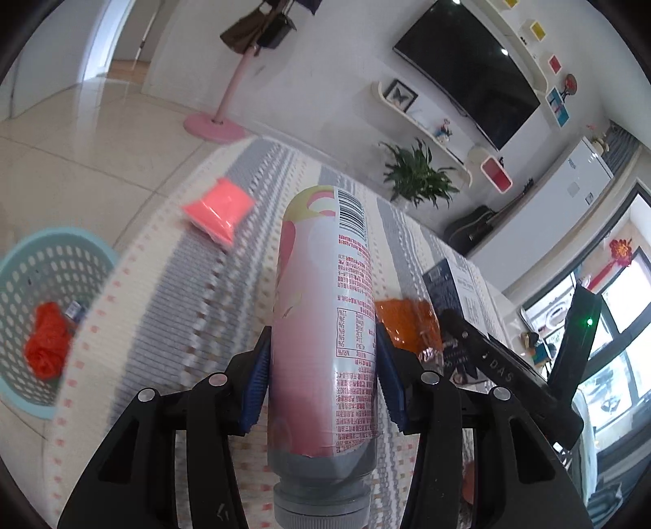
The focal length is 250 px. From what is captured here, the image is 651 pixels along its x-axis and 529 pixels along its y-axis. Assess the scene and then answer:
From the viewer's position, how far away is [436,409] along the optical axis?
0.064 meters

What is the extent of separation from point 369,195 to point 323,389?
1.348ft

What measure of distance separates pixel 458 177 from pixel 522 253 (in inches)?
34.08

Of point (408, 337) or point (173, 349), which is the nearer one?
point (173, 349)

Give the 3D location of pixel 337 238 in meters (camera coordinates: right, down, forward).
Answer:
(0.005, -0.014, 0.115)

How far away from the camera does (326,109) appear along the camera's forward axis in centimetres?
131.7

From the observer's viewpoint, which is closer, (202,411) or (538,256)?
(202,411)

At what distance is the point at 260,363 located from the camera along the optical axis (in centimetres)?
9.1

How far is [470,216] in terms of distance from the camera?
1.815 m

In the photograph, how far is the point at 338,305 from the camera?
10.0 cm

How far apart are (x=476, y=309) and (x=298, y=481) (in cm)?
23.6

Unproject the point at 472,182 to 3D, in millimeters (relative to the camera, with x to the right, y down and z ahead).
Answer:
(1175, -695, 1663)

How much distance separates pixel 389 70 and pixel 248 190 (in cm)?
148.0

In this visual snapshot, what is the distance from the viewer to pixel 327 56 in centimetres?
105.8

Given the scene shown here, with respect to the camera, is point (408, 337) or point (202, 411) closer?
point (202, 411)

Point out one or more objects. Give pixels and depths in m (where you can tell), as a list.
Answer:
- pink packet (218, 210): 0.185 m
- pink bottle (326, 309): 0.098 m
- blue basket (49, 309)
- orange packet (407, 326): 0.247 m

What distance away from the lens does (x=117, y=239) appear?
1.650ft

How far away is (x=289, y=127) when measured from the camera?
4.567 ft
